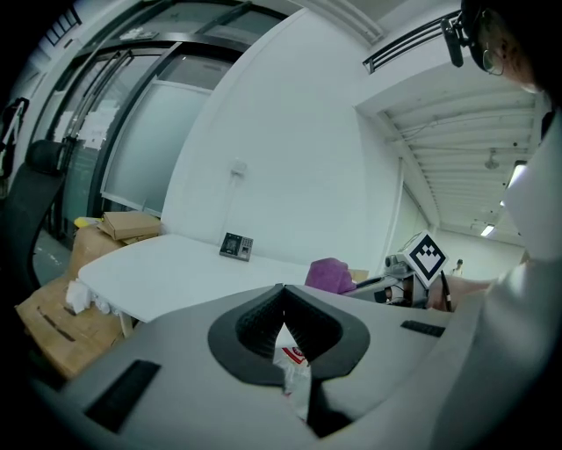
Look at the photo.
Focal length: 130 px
the surface at (354, 172) or the surface at (178, 183) in front: The surface at (178, 183).
the surface at (186, 210) camera range: 69.6 cm.
depth of the surface at (198, 243): 68.9 cm.
straight-line distance the surface at (186, 210) to the surface at (198, 243): 21.1 cm.
camera depth of the surface at (258, 125): 77.6 cm.
the surface at (207, 151) camera distance: 69.2 cm.
range to the surface at (221, 156): 73.2 cm.
